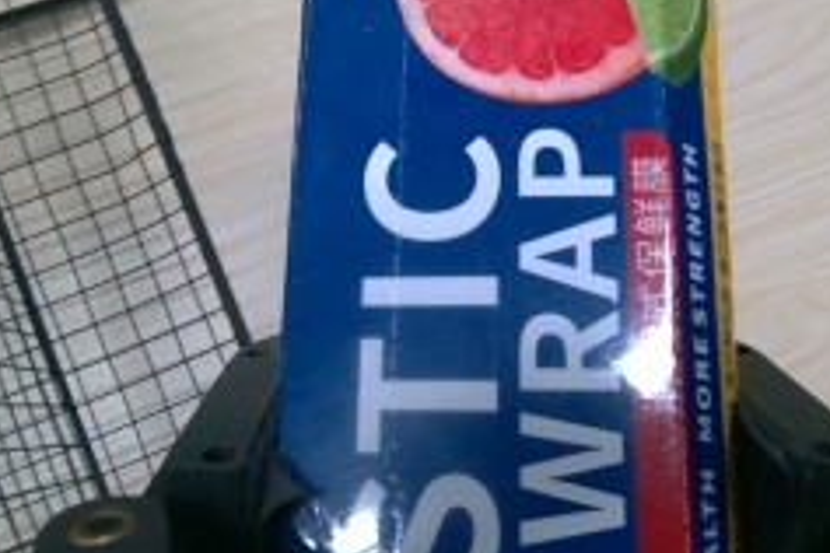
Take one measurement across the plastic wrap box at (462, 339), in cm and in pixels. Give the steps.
Physical span ≈ 4.7 cm
Endpoints: (285, 339), (730, 339)
Span in pixels = 730 - 285 = 445 px
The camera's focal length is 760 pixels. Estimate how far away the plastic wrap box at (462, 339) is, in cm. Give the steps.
Distance from the camera = focal length × physical span / span in pixels = 760 × 4.7 / 445 = 8.0 cm
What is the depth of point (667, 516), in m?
0.07
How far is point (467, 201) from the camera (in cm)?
8.3
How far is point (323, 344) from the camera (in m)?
0.08
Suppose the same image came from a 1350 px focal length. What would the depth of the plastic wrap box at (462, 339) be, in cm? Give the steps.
Distance from the camera = focal length × physical span / span in pixels = 1350 × 4.7 / 445 = 14.3 cm
